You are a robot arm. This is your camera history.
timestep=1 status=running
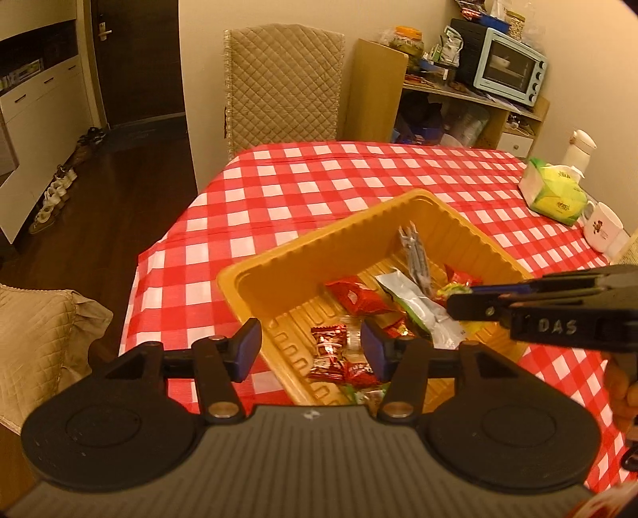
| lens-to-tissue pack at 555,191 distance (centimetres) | 43.2 |
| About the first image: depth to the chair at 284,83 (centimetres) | 94.6 |
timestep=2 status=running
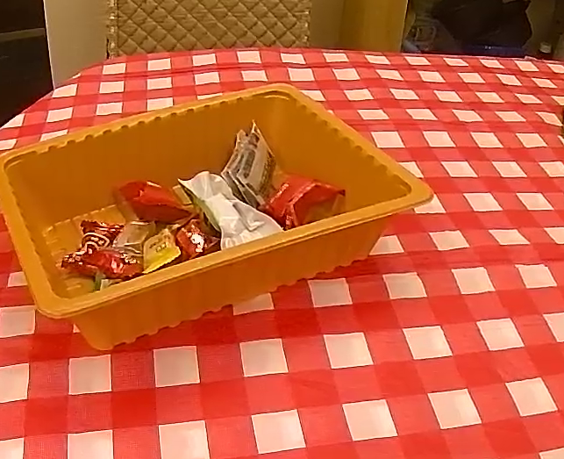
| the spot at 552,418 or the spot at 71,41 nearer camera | spot at 552,418 |
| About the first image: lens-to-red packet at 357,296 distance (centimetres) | 27.9 |
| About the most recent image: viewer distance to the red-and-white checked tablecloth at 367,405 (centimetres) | 38.6 |
